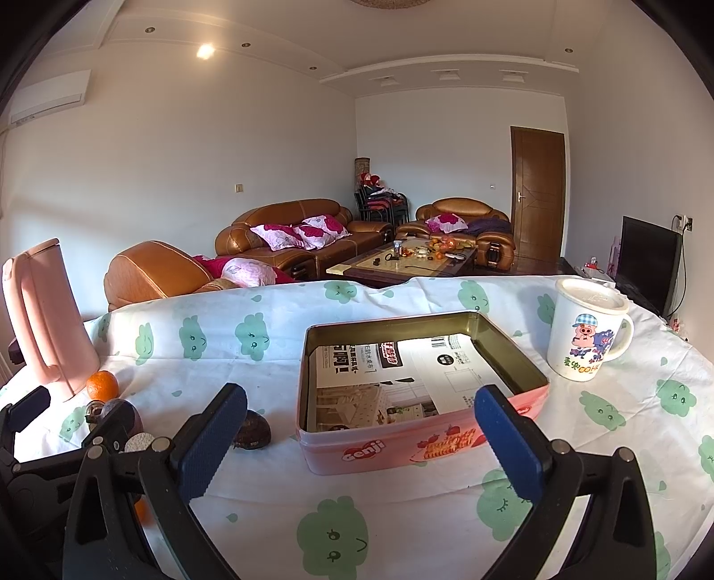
Given pixel <458, 180> and the pink tin at <420, 442>, return the one closer to the camera.
Should be the pink tin at <420, 442>.

Given pixel <511, 494> and pixel <556, 219>, return the one closer to the camera.
Should be pixel <511, 494>.

Given pixel <555, 383> and pixel <167, 300>, return the one closer to the camera.
Should be pixel <555, 383>.

